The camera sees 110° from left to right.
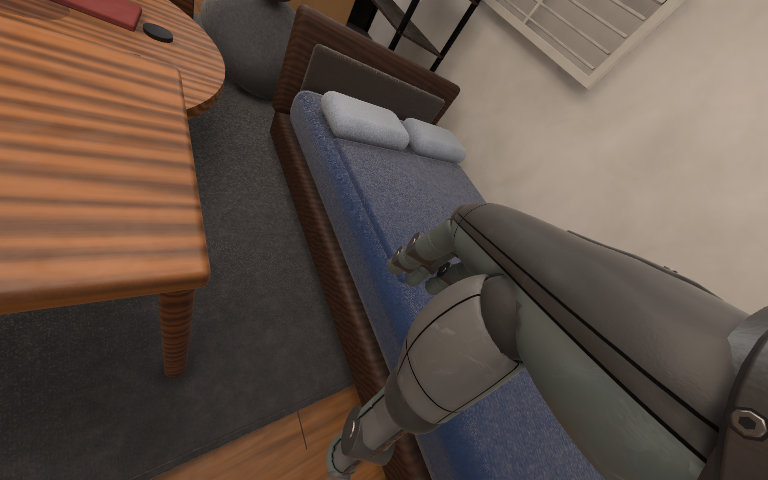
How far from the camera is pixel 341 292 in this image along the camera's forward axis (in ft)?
3.967

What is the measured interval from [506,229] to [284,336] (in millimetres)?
1233

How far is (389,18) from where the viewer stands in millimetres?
2051

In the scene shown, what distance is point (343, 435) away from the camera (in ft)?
0.436

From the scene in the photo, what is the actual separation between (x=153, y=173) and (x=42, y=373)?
80.2 cm

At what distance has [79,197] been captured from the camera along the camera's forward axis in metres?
0.400

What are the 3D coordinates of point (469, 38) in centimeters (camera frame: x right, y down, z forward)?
(74.3, -175.2, 236.0)

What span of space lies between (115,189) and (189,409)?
2.624 feet

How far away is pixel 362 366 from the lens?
1106 millimetres

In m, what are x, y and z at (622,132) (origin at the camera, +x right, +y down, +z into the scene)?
(1.427, -0.643, 1.624)

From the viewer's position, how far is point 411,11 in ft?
6.230

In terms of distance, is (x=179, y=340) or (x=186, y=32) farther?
(x=186, y=32)

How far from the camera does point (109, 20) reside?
1.051m

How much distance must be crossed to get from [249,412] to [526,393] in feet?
3.402

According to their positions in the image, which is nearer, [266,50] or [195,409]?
[195,409]

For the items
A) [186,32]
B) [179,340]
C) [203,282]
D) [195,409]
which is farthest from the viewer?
[186,32]

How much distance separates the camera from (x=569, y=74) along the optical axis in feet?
5.585

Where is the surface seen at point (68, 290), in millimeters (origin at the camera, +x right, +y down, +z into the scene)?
(-395, 63, 339)

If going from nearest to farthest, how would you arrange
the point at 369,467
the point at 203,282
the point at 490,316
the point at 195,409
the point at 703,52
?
1. the point at 490,316
2. the point at 203,282
3. the point at 195,409
4. the point at 369,467
5. the point at 703,52

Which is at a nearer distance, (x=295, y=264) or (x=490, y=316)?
(x=490, y=316)

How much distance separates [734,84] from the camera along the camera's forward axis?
1305 millimetres

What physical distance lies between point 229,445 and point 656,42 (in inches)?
108.23

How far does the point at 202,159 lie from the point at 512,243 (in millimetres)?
1771
